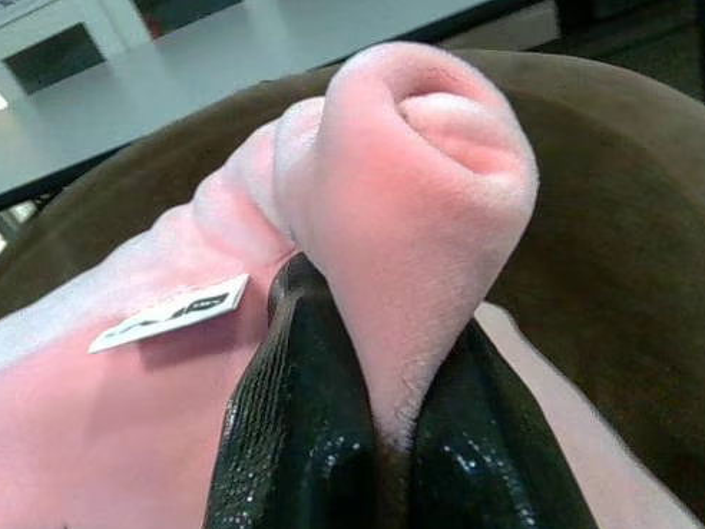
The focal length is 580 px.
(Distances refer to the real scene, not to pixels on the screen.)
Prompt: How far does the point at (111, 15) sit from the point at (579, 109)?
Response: About 110.7cm.

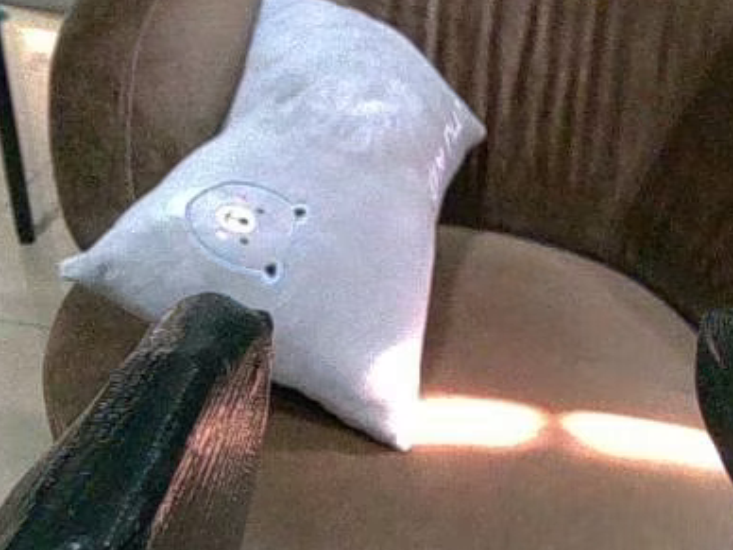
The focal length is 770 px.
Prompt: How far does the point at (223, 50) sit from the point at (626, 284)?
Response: About 51.3cm.

